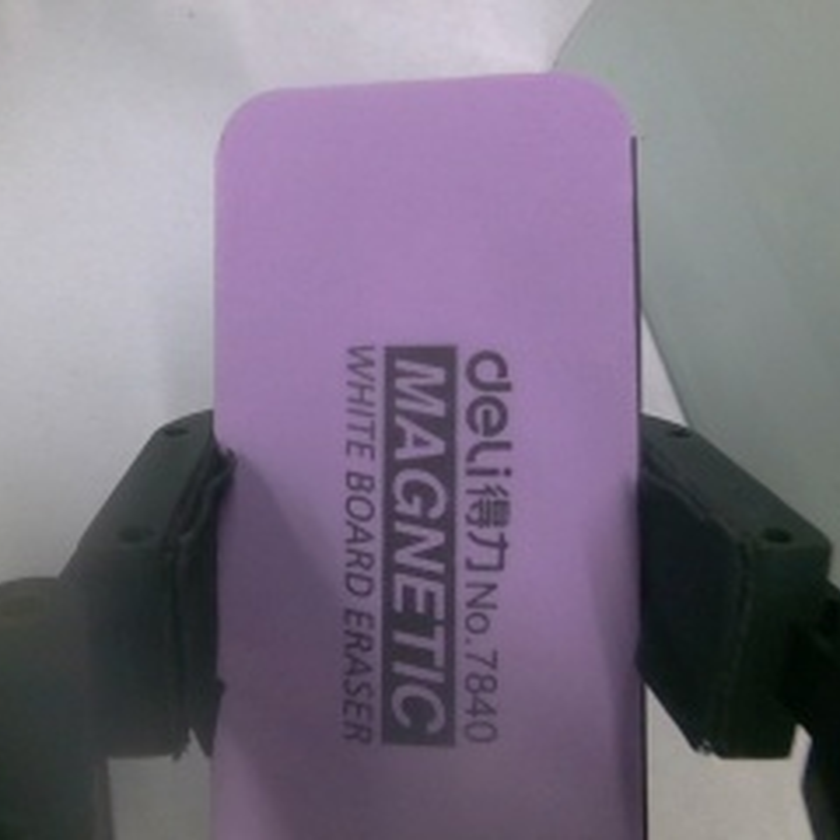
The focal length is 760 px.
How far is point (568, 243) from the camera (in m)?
0.086
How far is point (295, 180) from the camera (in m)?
0.092
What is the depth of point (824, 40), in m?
0.134
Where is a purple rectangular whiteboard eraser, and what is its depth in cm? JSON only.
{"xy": [428, 309], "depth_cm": 8.8}
